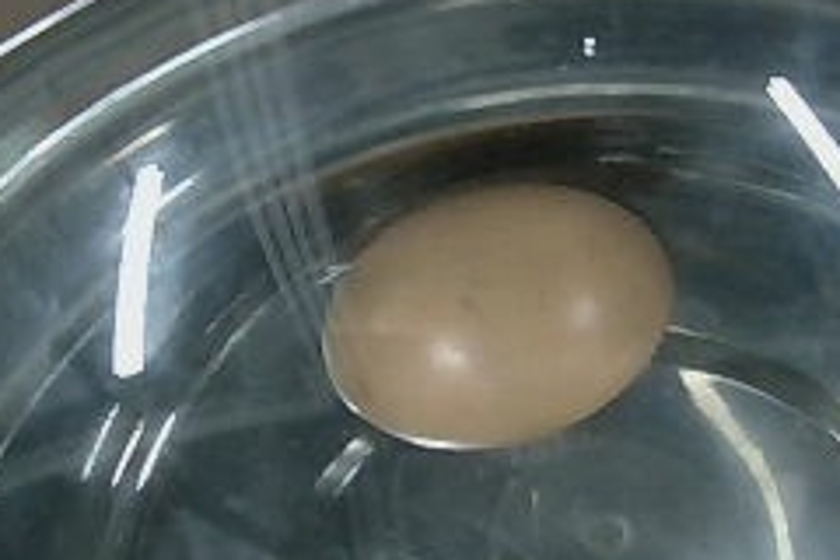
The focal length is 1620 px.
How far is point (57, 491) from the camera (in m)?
0.241
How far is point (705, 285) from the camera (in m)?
0.255
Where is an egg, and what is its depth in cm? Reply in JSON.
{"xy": [502, 313], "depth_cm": 24.7}
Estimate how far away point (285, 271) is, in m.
0.239
